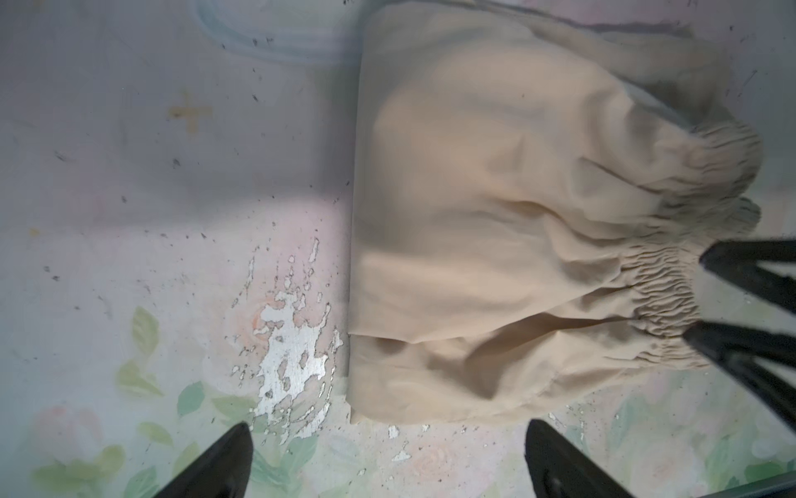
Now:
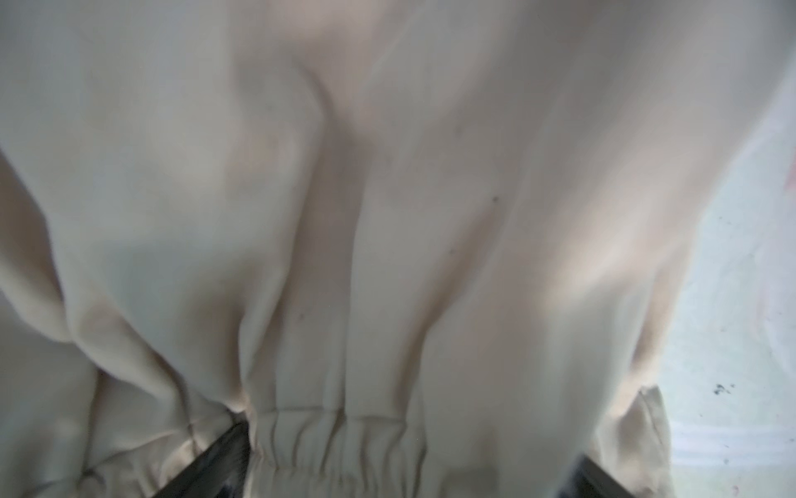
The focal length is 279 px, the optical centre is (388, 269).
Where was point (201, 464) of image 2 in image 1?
on the gripper
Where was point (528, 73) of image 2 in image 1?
out of view
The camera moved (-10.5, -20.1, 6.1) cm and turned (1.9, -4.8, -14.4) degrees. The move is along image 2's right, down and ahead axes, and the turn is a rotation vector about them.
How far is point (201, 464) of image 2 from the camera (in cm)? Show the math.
Same point in image 1: it moves with the camera, so can't triangulate
Depth ~ 7.2 cm
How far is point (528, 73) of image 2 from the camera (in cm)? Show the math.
Same point in image 1: out of view, so can't triangulate
Depth ~ 8.4 cm
